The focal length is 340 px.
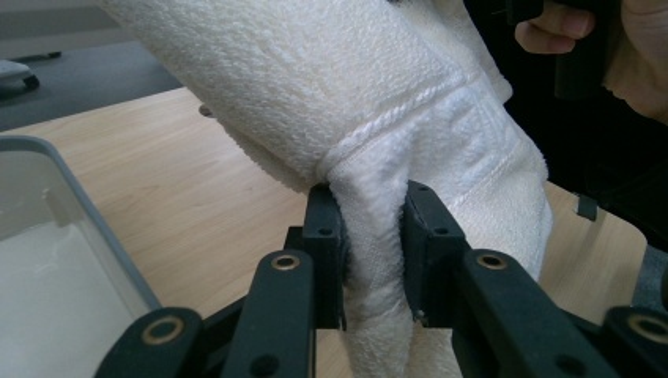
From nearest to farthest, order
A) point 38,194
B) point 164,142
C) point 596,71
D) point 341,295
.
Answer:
point 341,295
point 596,71
point 38,194
point 164,142

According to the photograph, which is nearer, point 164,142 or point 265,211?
point 265,211

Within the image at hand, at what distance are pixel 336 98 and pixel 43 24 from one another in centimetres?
148.4

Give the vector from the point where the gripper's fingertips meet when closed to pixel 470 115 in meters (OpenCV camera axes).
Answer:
(0.039, -0.034, 0.008)

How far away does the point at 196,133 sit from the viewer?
43.8 cm

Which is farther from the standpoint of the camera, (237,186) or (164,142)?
(164,142)

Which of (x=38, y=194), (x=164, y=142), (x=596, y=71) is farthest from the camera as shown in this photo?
(x=164, y=142)

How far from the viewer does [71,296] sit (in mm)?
256

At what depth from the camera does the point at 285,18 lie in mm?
82

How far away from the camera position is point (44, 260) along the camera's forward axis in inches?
10.81

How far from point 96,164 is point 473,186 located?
397mm

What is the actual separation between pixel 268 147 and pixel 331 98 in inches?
0.85

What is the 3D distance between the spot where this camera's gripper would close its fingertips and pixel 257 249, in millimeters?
221

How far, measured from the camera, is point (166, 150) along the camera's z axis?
1.325 ft

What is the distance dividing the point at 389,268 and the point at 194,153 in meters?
0.368

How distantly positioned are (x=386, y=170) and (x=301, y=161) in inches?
0.90

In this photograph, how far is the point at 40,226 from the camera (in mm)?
296

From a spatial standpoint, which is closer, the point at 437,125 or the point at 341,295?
the point at 341,295

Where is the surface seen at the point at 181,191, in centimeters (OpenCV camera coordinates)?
(-16.0, 0.2, 35.8)

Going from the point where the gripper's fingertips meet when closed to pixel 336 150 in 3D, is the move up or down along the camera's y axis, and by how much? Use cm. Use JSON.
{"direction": "up", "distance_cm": 1.7}

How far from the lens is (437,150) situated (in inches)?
4.40

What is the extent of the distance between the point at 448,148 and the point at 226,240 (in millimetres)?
253

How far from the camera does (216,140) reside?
0.430 meters

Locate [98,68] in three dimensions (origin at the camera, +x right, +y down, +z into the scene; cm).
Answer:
(-118.6, -60.8, 170.4)

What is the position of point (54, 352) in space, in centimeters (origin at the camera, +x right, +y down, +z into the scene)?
(-18.8, 10.9, 22.8)

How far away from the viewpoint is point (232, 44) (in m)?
0.078

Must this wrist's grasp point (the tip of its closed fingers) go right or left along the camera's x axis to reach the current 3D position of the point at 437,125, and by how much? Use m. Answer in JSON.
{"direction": "right", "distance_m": 0.023}
